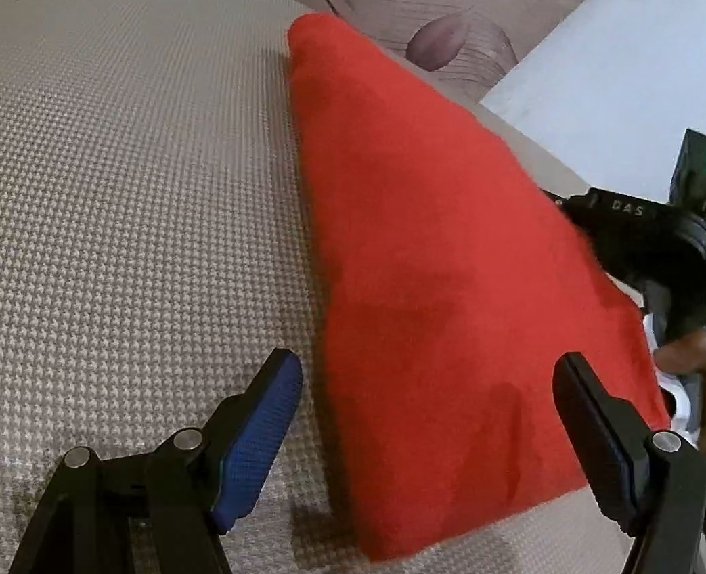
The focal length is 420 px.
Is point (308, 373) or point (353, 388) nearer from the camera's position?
point (353, 388)

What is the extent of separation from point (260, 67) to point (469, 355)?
207mm

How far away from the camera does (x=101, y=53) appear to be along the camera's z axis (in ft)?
0.500

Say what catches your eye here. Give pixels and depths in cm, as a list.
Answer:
- pale wall (660, 43): 37.7 cm
- red cloth (444, 273): 13.0 cm
- beige textured mattress (72, 164): 12.2 cm

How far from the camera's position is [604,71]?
1.388ft

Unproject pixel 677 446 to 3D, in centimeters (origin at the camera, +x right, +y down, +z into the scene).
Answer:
(6.3, 3.5, 6.1)

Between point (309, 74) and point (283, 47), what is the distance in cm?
9.2

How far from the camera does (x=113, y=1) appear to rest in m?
0.174

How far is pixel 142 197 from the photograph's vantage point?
13.5cm

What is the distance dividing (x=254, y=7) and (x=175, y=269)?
249 millimetres

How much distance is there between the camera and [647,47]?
386 mm

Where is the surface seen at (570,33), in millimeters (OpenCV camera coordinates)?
(251, -301, 377)

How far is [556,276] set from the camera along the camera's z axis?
169 millimetres

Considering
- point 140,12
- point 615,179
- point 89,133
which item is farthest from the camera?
point 615,179

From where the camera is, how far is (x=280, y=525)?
0.338ft

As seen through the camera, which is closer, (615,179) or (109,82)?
(109,82)

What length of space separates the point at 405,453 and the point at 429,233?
0.071 metres

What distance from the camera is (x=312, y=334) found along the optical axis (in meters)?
0.148
